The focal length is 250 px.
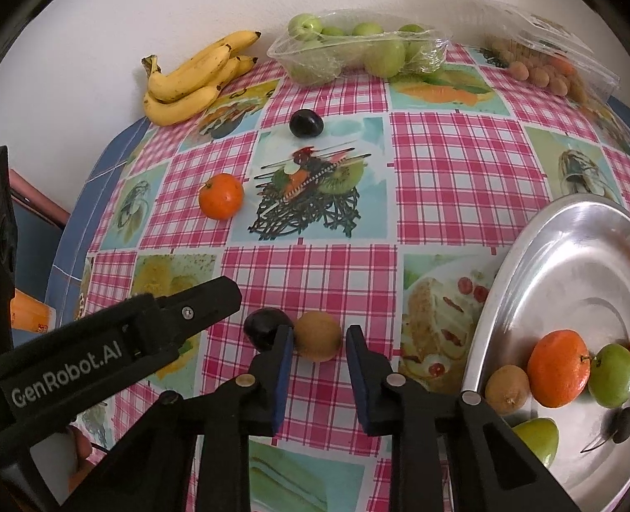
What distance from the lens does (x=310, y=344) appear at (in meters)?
0.12

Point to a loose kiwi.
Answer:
(317, 341)

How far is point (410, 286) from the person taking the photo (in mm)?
135

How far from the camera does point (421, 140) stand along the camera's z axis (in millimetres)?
168

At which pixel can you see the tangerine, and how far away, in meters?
(220, 196), 0.172 meters

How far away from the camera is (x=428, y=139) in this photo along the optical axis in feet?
0.55

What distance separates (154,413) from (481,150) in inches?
9.42

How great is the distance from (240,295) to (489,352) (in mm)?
128

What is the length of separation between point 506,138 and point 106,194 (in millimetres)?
551

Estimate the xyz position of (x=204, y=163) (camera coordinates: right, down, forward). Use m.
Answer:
(-0.116, -0.098, 0.236)

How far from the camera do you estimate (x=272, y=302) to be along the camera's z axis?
6.15 inches

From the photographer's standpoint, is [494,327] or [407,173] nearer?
[494,327]

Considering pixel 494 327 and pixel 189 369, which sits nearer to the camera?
pixel 494 327

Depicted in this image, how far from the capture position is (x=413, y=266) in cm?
13.8

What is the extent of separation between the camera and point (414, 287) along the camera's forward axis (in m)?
0.13

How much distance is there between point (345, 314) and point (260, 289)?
58 mm

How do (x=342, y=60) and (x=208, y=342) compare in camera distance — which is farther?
(x=342, y=60)

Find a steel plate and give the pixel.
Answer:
(574, 265)

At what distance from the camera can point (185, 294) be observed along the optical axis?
9.4 cm

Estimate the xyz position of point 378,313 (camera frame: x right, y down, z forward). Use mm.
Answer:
(35, 32, 135)
